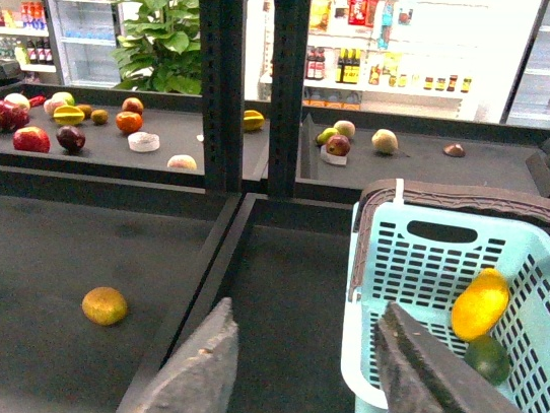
Order the spot at <57, 306> and the spot at <343, 152> by distance to the camera: which is closest? Answer in a sentence. Answer: Of the spot at <57, 306> and the spot at <343, 152>, the shallower in depth is the spot at <57, 306>.
Along the viewing direction, how far away is the small orange fruit located at <106, 305>? Answer in a sentence. Answer: From where the picture was taken, the small orange fruit located at <106, 305> is about 65.4 cm away.
Range to the spot at <325, 140>? Answer in a sentence. Answer: Looking through the camera, the spot at <325, 140> is about 146.5 cm away.
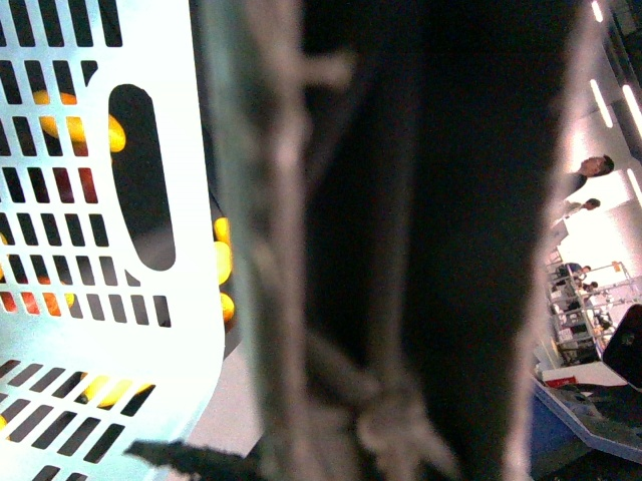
Along the viewing direction, how far away is the spot at <74, 247>? Answer in a sentence. Answer: From where the picture was taken, the spot at <74, 247> is about 24.1 cm away.
